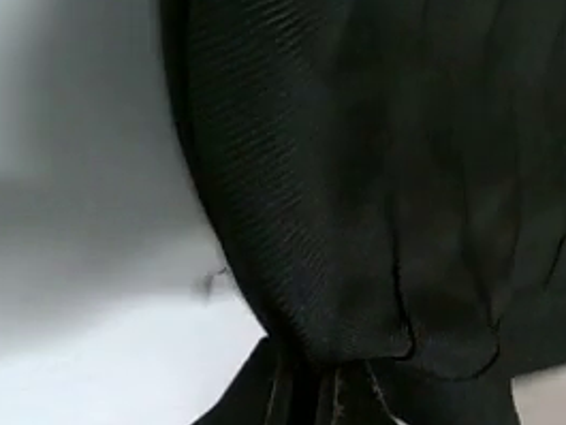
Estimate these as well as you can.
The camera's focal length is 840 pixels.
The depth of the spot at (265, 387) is 0.117 m.
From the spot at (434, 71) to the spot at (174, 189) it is 0.071 m.
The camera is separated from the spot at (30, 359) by 0.197 m.
